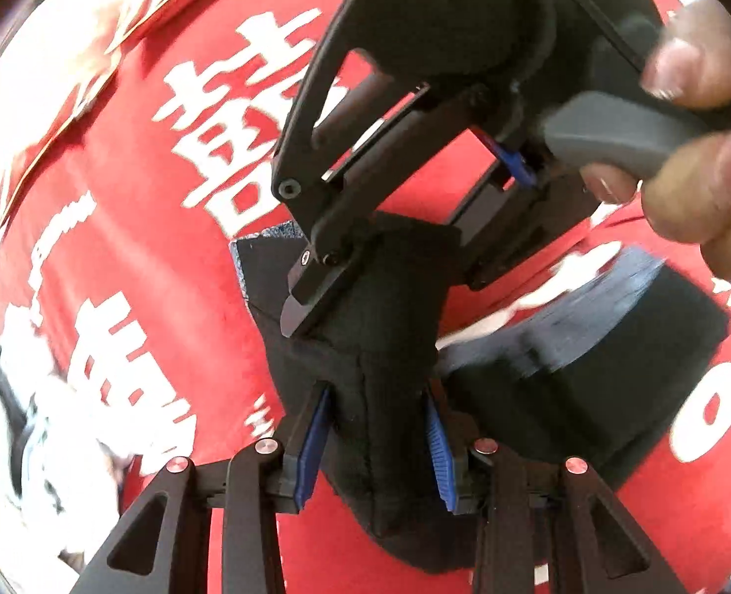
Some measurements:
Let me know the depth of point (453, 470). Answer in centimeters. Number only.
6.9
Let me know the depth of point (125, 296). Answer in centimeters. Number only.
32.7
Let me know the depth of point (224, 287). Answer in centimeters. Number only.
31.8
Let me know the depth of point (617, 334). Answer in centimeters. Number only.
23.0
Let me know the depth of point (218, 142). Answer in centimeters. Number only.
28.0
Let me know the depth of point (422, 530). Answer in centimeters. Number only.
10.5
